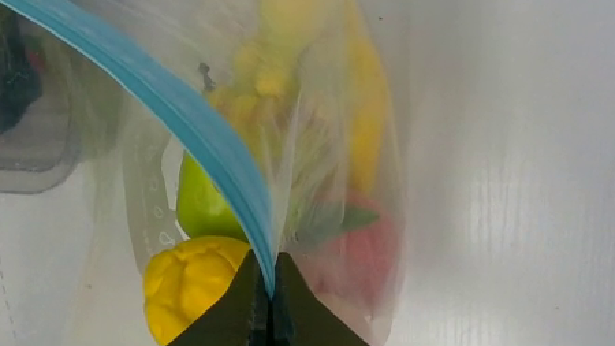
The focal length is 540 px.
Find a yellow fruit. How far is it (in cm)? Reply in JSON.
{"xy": [186, 276], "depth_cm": 23.0}
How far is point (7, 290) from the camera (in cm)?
46.2
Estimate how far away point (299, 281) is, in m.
0.118
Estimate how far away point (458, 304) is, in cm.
34.6
